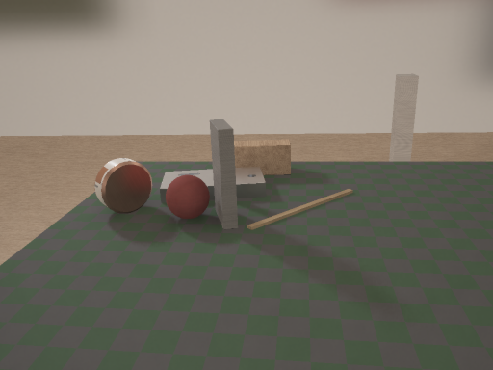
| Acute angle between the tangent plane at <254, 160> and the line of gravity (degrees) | 0 |
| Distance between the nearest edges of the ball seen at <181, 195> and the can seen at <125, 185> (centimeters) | 4.7 |
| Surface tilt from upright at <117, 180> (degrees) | 0 |
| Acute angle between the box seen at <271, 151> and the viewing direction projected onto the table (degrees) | 88 |
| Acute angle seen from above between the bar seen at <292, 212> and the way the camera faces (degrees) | 53 |
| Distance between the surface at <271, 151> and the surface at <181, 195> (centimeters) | 26.1 |
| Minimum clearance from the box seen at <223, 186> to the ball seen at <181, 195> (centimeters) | 0.9 |
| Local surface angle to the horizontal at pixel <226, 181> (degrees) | 90 |
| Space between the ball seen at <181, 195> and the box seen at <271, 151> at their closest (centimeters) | 16.6 |
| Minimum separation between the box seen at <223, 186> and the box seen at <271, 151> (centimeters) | 16.7 |
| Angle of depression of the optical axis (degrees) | 20 |
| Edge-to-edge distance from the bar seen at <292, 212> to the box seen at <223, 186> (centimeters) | 1.4 |
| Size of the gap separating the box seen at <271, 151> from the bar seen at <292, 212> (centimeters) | 13.4 |
